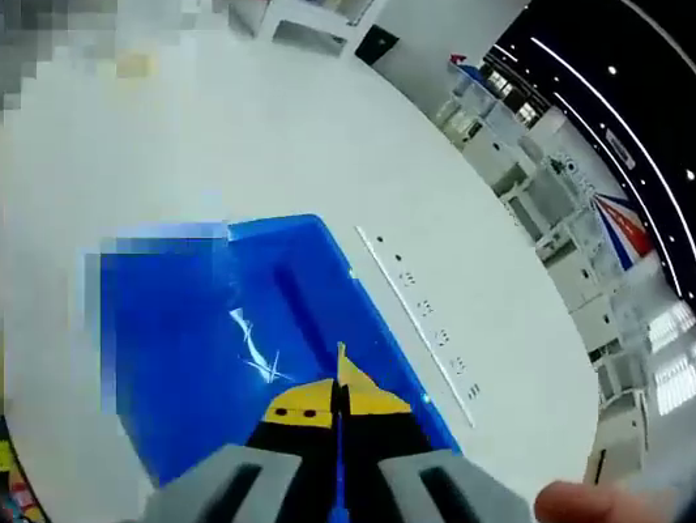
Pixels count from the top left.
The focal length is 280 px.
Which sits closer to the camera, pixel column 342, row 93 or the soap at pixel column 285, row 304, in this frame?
No soap in view, so I can't say.
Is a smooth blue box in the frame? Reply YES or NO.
YES
